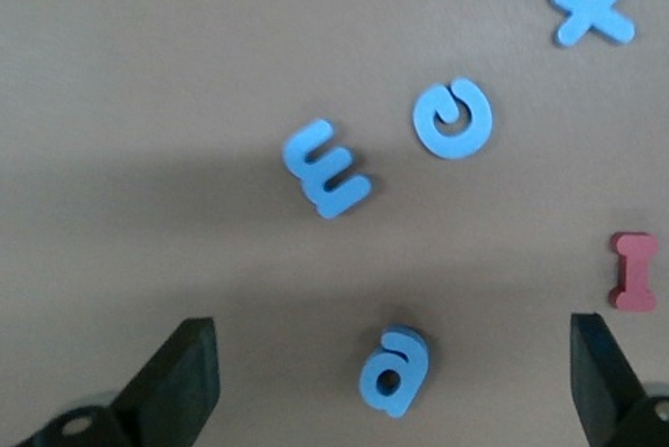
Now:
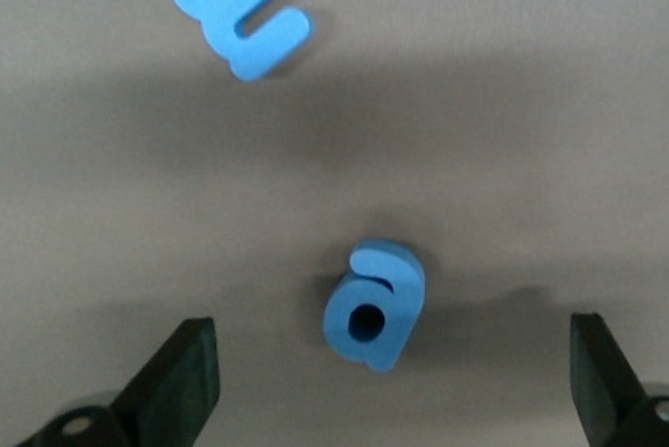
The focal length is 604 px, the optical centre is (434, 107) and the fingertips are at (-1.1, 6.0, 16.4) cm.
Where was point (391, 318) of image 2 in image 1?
[405, 379]
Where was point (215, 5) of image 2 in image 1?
[312, 170]
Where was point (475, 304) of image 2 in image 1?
[460, 374]
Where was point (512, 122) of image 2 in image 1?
[491, 253]
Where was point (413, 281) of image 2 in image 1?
[421, 355]
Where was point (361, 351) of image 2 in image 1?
[383, 402]
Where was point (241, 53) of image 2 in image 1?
[325, 201]
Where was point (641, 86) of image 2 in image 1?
[573, 236]
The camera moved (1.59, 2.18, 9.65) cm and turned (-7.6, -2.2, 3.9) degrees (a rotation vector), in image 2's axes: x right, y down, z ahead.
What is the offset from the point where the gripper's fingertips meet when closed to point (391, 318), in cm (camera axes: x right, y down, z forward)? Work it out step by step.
Same point in image 1: (405, 379)
Lens distortion: small
With the camera's turn undone = (405, 379) rotated by (7.6, 2.2, -3.9) degrees = (444, 288)
Shift in x = 444 − 391 = 53 px
Pixels from centre = 444 − 434 = 10 px
Depth = (focal length × move right − pixels from centre × move ahead) / shift = (604 × 1.59 − 10 × 9.65) / 53 = (960.36 − 96.5) / 53 = 863.86 / 53 = 16.3 cm
Right of the camera = (x − centre x) × depth / focal length = (391 − 434) × 16.3 / 604 = -1.2 cm
Down from the camera = (y − centre y) × depth / focal length = (318 − 107) × 16.3 / 604 = 5.7 cm
Offset = (right, down, depth) − fingertips = (-1.2, 5.7, 16.3) − (-1.1, 6.0, 16.4) = (-0.1, -0.3, -0.1) cm
If I closed now, would that point be between the fingertips? yes
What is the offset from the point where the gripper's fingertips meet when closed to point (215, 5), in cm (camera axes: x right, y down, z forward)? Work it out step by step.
Same point in image 1: (312, 170)
Lens distortion: small
With the camera's turn undone = (312, 170) rotated by (7.6, 2.2, -3.9) degrees = (338, 97)
Shift in x = 338 − 215 = 123 px
Pixels from centre = 338 − 434 = -96 px
Depth = (focal length × move right − pixels from centre × move ahead) / shift = (604 × 1.59 − (-96) × 9.65) / 123 = (960.36 − (-926.4)) / 123 = 1886.76 / 123 = 15.3 cm
Right of the camera = (x − centre x) × depth / focal length = (215 − 434) × 15.3 / 604 = -5.5 cm
Down from the camera = (y − centre y) × depth / focal length = (5 − 107) × 15.3 / 604 = -2.6 cm
Offset = (right, down, depth) − fingertips = (-5.5, -2.6, 15.3) − (-1.1, 6.0, 16.4) = (-4.4, -8.6, -1.1) cm
If I closed now, would that point be between the fingertips? no
